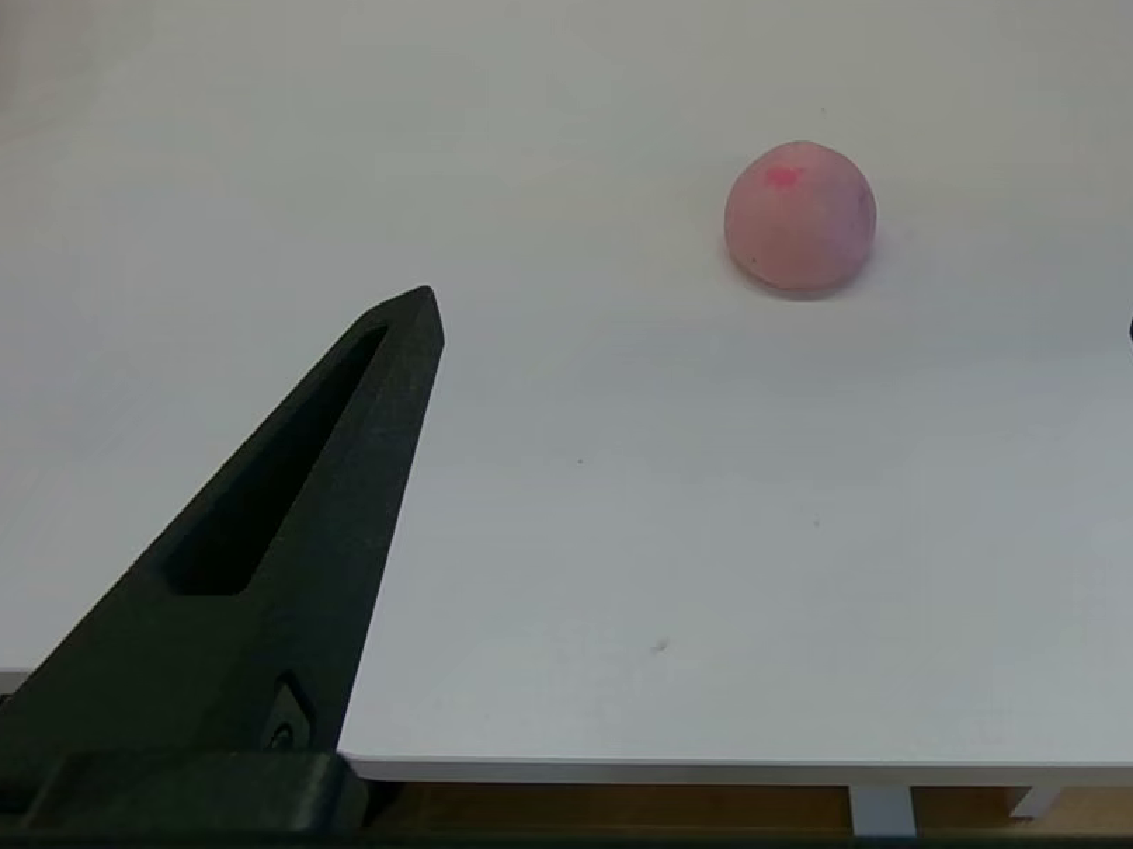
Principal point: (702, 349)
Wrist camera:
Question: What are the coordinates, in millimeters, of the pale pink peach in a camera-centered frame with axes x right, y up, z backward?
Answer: (40, 58, -358)

